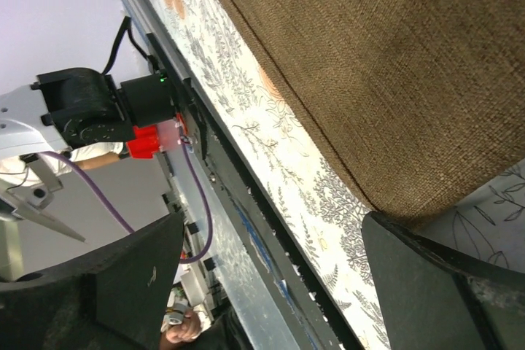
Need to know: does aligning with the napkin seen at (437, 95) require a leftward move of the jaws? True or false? False.
